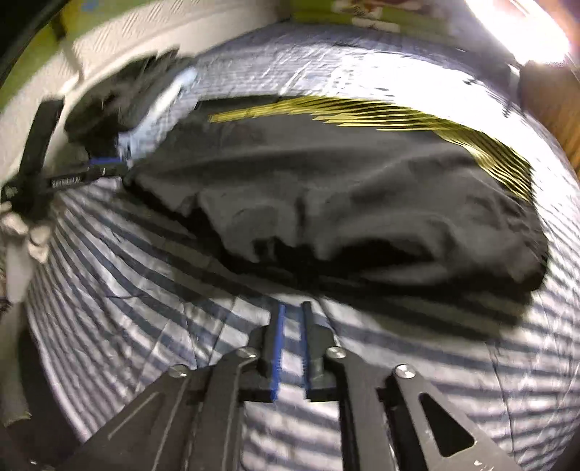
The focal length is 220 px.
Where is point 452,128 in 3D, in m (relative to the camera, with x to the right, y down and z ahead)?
(0.210, -0.159, 0.203)

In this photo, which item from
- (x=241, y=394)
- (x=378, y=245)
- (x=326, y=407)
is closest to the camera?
(x=241, y=394)

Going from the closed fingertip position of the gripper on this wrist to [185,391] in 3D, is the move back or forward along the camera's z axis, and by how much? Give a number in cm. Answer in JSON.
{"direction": "back", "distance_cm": 7.4}

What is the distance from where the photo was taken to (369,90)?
283mm

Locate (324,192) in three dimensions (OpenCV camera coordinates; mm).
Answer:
(30, -53, 198)

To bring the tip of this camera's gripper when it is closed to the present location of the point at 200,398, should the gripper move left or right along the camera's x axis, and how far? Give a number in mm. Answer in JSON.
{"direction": "left", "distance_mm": 32}

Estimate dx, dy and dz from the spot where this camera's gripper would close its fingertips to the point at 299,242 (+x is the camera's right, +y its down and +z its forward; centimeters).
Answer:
(0.5, -4.3, 4.3)

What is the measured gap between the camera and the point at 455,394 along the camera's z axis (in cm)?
11.3

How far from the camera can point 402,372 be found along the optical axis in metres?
0.063

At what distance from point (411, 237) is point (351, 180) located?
0.082m

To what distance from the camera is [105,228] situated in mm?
245

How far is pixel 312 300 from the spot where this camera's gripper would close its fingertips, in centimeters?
4.0

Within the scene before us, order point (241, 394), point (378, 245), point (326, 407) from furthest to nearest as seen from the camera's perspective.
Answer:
point (378, 245) → point (326, 407) → point (241, 394)

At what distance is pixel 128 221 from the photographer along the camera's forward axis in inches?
9.36

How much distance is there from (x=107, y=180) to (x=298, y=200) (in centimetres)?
37.8

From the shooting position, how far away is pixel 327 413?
12.9cm

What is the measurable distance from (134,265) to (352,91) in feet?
1.296

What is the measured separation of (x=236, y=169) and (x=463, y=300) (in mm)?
257

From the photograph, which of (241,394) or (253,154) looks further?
(253,154)

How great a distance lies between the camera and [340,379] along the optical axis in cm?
6.7

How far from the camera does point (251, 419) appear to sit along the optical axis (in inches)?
5.23

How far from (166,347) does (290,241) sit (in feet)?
0.478

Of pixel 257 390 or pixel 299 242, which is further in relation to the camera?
pixel 299 242

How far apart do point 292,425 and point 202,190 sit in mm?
237

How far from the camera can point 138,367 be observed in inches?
6.23

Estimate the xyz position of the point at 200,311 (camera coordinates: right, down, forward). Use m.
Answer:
(-0.077, 0.052, 0.175)

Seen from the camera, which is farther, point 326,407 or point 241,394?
point 326,407
